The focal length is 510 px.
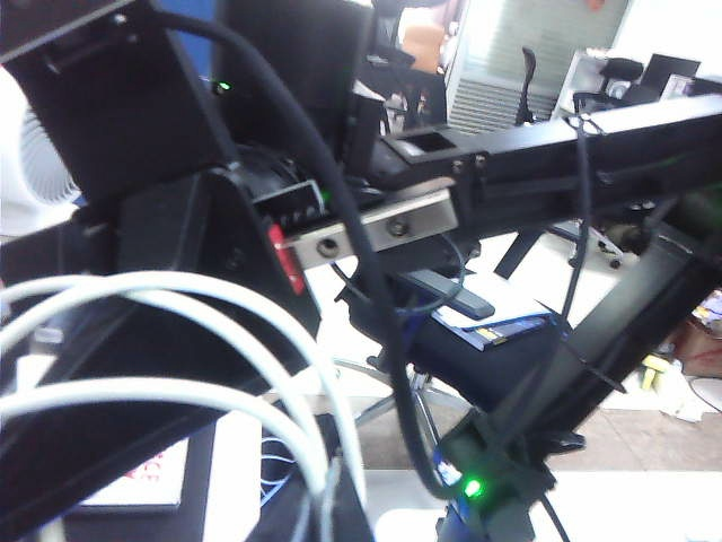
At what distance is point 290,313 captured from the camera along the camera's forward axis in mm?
137

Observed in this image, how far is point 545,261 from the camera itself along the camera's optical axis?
111.20 inches

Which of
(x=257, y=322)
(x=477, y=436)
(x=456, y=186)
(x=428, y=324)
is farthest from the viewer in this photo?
(x=428, y=324)

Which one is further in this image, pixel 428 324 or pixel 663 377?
pixel 663 377

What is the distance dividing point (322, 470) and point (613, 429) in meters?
1.988

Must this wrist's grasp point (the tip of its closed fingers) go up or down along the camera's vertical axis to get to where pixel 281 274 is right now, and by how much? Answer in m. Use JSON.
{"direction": "up", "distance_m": 0.037}

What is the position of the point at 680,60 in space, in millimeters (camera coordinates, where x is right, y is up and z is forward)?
(2097, 1433, 3471)

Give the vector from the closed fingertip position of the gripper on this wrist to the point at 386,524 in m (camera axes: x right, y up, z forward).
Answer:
(0.024, -0.198, 0.386)

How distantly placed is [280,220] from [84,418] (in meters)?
0.065

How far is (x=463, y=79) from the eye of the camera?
4096 millimetres

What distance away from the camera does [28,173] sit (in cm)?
59.8

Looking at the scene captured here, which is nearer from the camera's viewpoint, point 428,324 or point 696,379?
point 428,324

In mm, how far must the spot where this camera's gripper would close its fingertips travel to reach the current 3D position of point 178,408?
38

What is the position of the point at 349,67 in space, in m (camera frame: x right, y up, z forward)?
(-0.008, 0.077, 0.193)

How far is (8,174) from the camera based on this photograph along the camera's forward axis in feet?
1.903

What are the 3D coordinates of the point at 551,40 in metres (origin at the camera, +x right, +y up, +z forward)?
(1.428, 1.837, 4.075)

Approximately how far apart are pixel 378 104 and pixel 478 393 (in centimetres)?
100.0

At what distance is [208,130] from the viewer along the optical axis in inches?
5.04

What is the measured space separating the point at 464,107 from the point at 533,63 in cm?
63.0

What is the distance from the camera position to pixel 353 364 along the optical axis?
172.0 cm

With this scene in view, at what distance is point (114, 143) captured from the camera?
0.423 feet

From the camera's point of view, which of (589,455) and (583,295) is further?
(583,295)

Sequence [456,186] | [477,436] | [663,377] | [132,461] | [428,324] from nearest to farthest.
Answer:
[132,461]
[456,186]
[477,436]
[428,324]
[663,377]

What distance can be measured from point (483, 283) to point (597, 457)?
770 millimetres

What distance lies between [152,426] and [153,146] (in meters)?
0.068

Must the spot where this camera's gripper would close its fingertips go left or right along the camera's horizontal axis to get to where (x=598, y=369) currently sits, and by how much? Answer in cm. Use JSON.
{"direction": "right", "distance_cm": 17.1}

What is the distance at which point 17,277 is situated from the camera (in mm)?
135
